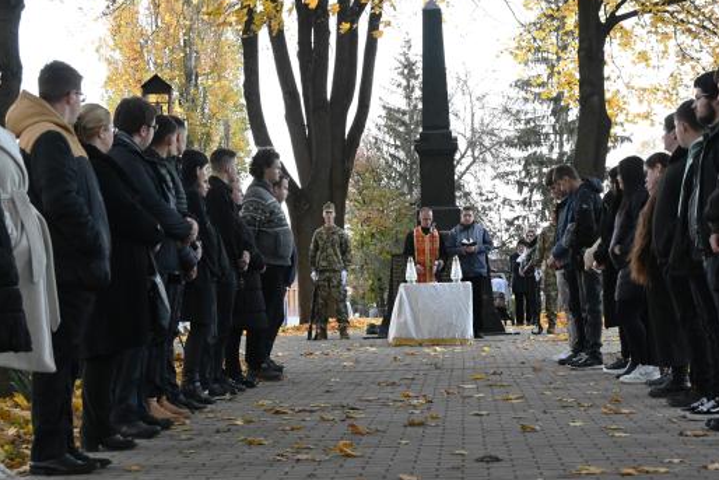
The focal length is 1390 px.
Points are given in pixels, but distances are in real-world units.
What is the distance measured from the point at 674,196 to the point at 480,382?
386 cm

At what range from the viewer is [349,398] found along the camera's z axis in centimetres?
1228

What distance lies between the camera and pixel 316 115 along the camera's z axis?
90.0 feet

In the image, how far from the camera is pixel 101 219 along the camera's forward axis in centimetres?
787

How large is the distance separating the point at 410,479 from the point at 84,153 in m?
2.59

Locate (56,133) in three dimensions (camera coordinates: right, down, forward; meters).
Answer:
(-1.65, -0.58, 7.63)

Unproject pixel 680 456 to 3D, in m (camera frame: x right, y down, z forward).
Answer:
(1.84, 1.25, 7.93)

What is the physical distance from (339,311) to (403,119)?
55.8 meters

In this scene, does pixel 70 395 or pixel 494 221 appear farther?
pixel 494 221

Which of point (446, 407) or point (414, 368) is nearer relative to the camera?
point (446, 407)

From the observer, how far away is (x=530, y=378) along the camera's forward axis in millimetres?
14056

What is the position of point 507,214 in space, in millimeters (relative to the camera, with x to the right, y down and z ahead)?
(7748, -1321, 72712)

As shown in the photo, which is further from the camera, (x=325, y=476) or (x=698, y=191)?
(x=698, y=191)

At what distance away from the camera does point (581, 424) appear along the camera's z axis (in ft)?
31.9

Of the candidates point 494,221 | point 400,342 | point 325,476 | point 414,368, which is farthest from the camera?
point 494,221

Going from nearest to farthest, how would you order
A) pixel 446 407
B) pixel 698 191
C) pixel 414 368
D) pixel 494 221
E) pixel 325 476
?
pixel 325 476, pixel 698 191, pixel 446 407, pixel 414 368, pixel 494 221

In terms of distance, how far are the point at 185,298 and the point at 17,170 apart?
4.48 meters

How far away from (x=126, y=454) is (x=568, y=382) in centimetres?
591

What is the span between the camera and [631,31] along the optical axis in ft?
95.1

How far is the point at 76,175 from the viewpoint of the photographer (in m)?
7.65

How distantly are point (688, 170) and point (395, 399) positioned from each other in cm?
370

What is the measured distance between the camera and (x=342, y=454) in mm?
8404

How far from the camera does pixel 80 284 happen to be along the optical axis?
767 centimetres
